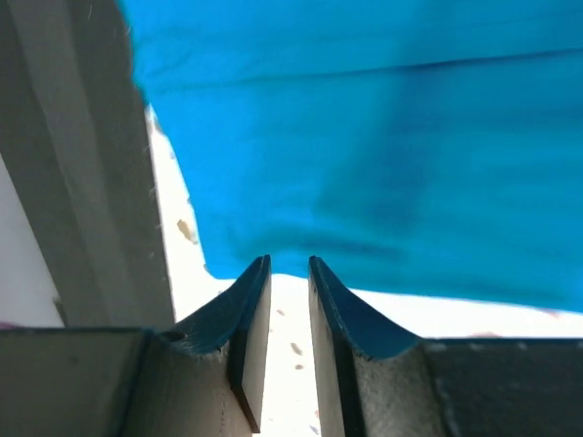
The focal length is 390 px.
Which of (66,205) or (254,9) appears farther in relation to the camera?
(66,205)

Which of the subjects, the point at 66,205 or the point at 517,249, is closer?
the point at 517,249

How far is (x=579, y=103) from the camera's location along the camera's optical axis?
0.386ft

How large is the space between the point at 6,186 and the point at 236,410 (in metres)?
0.268

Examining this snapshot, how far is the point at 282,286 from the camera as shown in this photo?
0.219 meters

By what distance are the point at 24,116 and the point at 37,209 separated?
2.98 inches

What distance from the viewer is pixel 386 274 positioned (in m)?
0.185

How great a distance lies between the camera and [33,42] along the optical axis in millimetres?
184

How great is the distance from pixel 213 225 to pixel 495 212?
5.39 inches

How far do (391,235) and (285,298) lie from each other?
0.081m

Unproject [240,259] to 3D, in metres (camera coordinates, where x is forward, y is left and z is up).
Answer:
(0.219, 0.029, -0.023)

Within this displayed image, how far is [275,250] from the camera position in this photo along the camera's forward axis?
0.671ft

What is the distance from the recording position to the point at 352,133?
0.152 m

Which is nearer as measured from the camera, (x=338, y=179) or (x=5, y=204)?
(x=338, y=179)

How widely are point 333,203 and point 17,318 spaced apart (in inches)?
15.56

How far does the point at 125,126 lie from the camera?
0.193 metres

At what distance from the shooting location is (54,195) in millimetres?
249

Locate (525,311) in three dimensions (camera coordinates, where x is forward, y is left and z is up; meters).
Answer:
(0.168, -0.103, -0.041)

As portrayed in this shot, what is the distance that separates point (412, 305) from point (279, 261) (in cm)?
7.2

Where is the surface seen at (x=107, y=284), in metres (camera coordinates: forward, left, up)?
(0.290, 0.140, -0.050)

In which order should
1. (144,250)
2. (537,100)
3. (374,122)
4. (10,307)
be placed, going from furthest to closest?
(10,307), (144,250), (374,122), (537,100)

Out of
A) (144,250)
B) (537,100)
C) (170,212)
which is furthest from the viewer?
(144,250)

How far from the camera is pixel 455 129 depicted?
136mm
